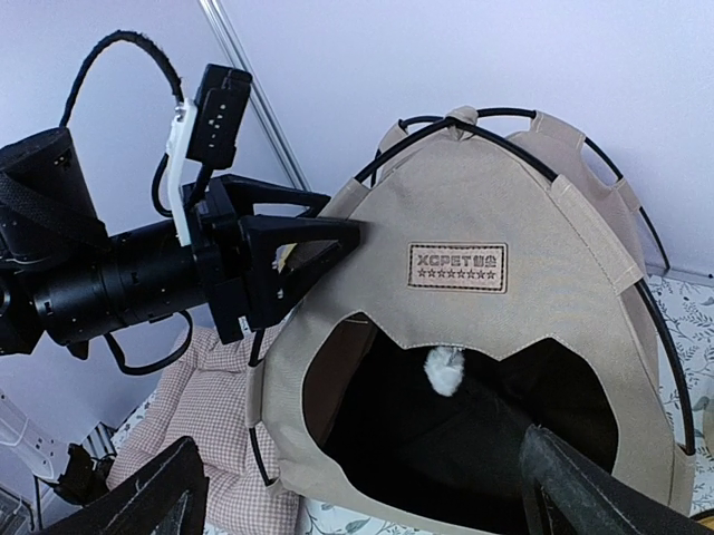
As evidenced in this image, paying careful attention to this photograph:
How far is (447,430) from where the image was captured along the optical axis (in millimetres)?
416

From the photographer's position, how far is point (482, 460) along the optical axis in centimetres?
37.2

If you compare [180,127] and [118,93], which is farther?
[118,93]

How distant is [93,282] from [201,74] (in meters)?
0.69

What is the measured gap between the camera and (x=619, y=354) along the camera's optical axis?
171 millimetres

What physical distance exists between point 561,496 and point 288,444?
0.29 meters

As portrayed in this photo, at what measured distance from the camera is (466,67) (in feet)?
1.58

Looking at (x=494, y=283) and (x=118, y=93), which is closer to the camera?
(x=494, y=283)

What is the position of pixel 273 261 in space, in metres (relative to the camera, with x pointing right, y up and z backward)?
(-0.046, 0.003, -0.204)

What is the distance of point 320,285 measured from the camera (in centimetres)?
27.7

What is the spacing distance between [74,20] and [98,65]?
0.11 metres

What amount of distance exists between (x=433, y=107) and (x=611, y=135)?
0.28 m

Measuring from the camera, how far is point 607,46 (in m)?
0.34

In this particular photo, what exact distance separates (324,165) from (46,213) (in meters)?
0.73

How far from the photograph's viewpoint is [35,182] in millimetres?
129

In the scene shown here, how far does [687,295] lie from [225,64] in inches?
37.89

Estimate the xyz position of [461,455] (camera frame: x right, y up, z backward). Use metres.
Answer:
(0.116, -0.216, -0.386)

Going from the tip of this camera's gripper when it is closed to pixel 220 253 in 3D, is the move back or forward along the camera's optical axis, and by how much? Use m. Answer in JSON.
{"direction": "forward", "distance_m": 0.105}

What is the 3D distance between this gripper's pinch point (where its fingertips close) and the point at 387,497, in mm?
280

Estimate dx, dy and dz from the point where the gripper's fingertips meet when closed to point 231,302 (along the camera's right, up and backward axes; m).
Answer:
(-0.070, 0.033, -0.103)

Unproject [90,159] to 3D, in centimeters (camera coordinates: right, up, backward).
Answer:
(-49.8, 19.7, -56.6)

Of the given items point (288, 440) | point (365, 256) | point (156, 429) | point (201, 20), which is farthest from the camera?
point (201, 20)

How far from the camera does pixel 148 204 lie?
26.54 inches

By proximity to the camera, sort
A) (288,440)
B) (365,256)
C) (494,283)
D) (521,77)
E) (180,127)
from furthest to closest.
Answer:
(521,77) → (288,440) → (365,256) → (494,283) → (180,127)

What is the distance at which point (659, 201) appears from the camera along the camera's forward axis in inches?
16.27

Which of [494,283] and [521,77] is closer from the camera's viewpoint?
[494,283]

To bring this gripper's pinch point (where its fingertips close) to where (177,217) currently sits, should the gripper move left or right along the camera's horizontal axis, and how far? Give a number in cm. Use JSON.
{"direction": "left", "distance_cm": 9.7}
